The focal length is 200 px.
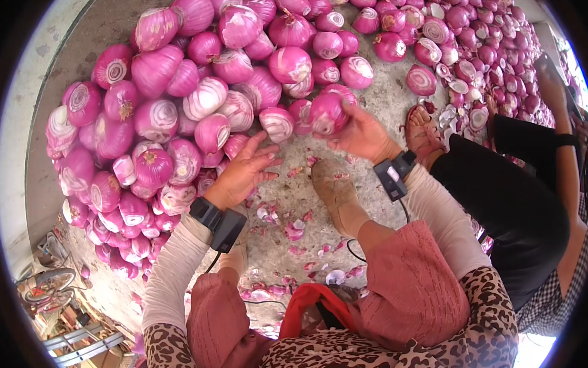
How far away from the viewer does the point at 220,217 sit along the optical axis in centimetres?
29.4

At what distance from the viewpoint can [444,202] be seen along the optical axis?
0.856 feet

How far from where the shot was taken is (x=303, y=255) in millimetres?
574

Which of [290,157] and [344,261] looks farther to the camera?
[344,261]

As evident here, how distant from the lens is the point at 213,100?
299 millimetres

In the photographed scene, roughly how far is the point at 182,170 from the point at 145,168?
0.077m

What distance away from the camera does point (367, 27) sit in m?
0.350

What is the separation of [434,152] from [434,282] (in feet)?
1.311

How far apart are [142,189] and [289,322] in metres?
0.396

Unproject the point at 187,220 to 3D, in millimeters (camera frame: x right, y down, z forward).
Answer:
(-166, 57, 276)

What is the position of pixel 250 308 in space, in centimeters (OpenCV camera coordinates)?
(-17.1, 48.0, 64.5)

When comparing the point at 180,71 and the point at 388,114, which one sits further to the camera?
the point at 388,114

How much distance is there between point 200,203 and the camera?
281 millimetres

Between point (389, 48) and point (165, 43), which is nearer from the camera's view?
point (165, 43)

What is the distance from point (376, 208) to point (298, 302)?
34.0 centimetres

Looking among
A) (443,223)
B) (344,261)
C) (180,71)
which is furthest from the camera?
(344,261)

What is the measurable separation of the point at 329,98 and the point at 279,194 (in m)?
0.283

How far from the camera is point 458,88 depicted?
40.5 centimetres

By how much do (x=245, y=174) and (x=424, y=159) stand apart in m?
0.450

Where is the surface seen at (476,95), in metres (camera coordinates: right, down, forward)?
(0.590, -0.285, 0.383)

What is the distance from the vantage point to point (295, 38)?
302 millimetres

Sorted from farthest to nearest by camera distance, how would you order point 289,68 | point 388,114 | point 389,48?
point 388,114
point 389,48
point 289,68

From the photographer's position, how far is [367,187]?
1.695ft
